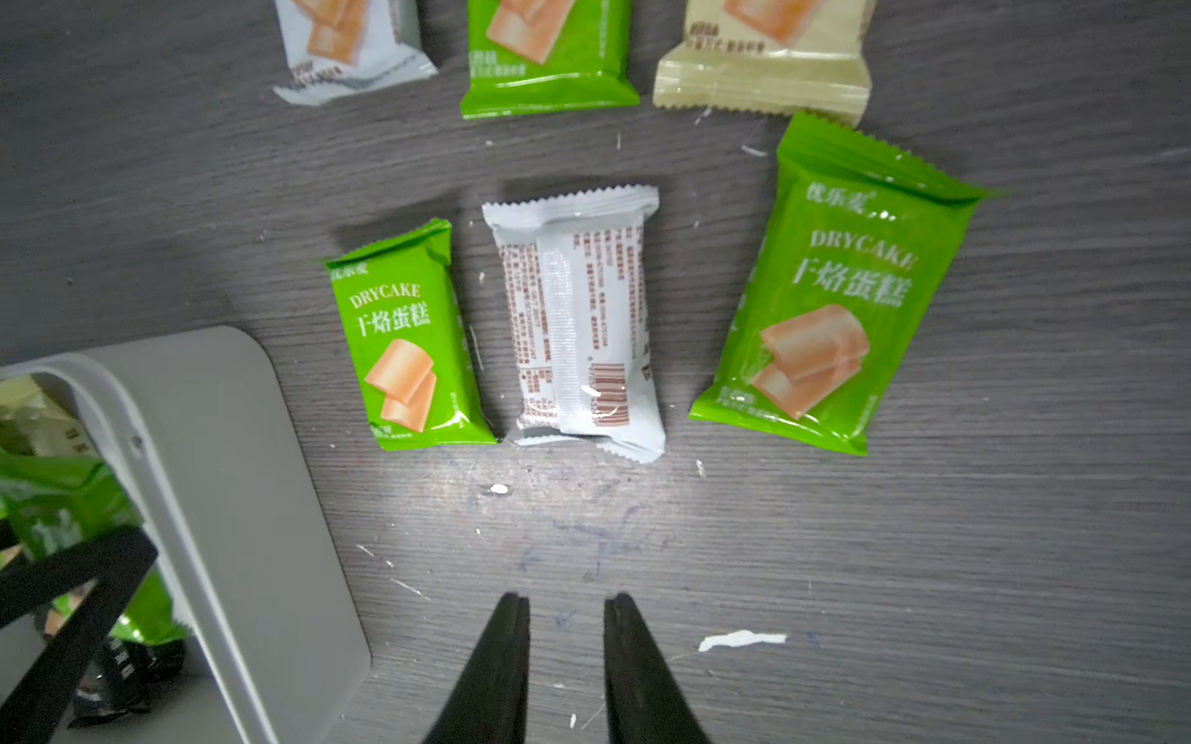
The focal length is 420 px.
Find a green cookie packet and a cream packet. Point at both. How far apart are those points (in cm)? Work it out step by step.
Green cookie packet: at (548, 48), depth ≈ 11.6 cm
Cream packet: at (767, 55), depth ≈ 10.6 cm
Offset in the image plane ≈ 5.7 cm
Depth offset = 11.6 − 10.6 = 1.0 cm
Total distance = √(offset in the image plane² + depth offset²) = √(5.7² + 1.0²) = 5.8 cm
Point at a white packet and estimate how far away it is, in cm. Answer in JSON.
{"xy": [353, 42], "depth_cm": 12.4}
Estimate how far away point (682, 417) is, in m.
0.15
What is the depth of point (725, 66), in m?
0.11
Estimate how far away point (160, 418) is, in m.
0.14
